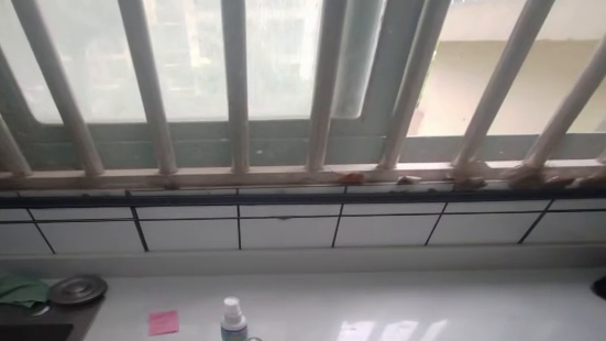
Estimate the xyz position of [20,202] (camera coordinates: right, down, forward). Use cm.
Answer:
(-39.3, 5.0, 44.6)

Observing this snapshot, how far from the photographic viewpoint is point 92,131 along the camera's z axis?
45.5 centimetres

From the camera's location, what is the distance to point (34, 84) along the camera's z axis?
4867 mm

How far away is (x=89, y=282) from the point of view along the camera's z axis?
1.508 feet

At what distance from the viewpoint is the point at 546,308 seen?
1.714 feet

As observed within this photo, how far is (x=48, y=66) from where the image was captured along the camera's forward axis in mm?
412

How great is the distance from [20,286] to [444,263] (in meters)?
0.663

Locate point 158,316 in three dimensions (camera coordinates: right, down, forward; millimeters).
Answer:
(-199, 261, 417)

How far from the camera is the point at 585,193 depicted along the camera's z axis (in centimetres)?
57.1

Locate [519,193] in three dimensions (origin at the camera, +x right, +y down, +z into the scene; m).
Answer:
(0.298, 0.052, 0.560)

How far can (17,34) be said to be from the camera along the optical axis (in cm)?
400.5

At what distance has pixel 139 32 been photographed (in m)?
0.416

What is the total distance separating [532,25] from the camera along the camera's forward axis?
1.570 feet

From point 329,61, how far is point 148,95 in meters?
0.207
